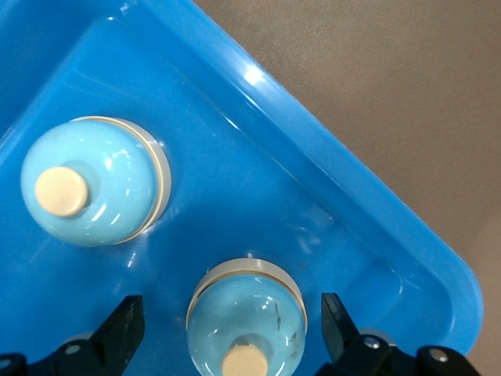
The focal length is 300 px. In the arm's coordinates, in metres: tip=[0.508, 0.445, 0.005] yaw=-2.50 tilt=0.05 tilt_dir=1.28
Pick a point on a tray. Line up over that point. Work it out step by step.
Tray: at (268, 188)
Spot straight below the gripper: (232, 299)
Offset right in the picture ≈ 0.021 m
Offset up in the picture ≈ 0.059 m
Picture right, in the arm's axes = (cos(yaw), sin(yaw)) = (cos(-2.50), sin(-2.50)) = (-0.801, -0.598)
Picture up, in the arm's axes = (-sin(yaw), cos(yaw)) = (0.598, -0.801)
Move = offset right · picture right + offset up · picture up = 0.021 · (-0.801, -0.598) + 0.059 · (0.598, -0.801) = (0.018, -0.060) m
New position = tip + move = (0.508, 0.445) + (0.018, -0.060) = (0.526, 0.385) m
Length of the move = √(0.018² + (-0.060)²) = 0.063 m
Already lined up (within 0.02 m)? 0.063 ≥ 0.02, so no
